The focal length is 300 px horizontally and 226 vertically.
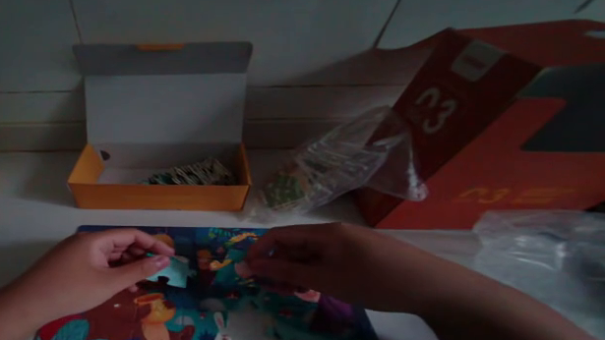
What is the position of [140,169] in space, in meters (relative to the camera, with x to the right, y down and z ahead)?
(-0.227, -0.013, 0.424)

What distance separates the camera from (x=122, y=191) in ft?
1.118

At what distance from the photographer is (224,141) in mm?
457

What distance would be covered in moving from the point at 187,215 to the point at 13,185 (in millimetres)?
277

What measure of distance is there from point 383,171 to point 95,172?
36.4 cm

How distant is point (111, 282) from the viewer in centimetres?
19.4

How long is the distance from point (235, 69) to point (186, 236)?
0.943 ft

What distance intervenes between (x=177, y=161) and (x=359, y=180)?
0.804ft

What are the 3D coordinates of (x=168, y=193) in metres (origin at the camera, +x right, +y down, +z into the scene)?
(-0.156, 0.030, 0.360)

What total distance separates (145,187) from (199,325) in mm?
225

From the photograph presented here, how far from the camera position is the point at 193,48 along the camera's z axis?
39.9 centimetres

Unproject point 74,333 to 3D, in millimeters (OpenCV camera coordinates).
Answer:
(-189, 189, 191)

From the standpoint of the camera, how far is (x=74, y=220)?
1.013 ft

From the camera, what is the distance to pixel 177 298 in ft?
0.848

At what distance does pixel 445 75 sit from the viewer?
37.4 centimetres

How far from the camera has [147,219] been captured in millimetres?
340

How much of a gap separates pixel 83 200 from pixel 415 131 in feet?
1.251

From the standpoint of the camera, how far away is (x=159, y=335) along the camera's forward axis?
0.218 meters
